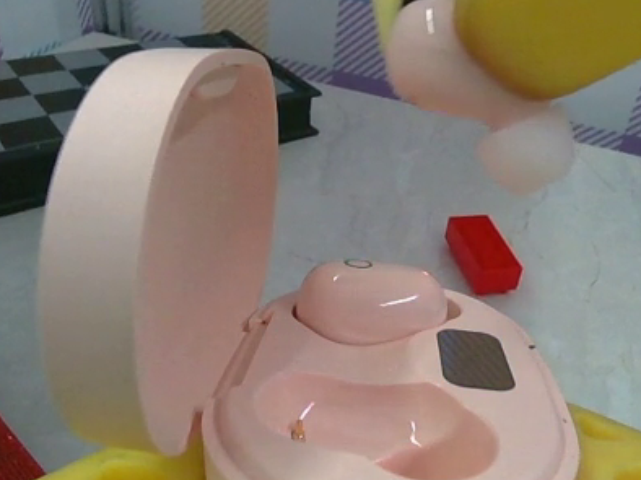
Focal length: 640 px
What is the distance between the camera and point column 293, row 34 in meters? about 0.769 m
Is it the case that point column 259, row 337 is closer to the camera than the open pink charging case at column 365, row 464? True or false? false
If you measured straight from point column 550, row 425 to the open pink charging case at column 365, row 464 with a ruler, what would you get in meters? about 0.022 m
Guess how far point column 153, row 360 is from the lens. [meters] about 0.070 m
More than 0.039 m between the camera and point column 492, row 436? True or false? true
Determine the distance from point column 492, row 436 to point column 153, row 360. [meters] about 0.037 m
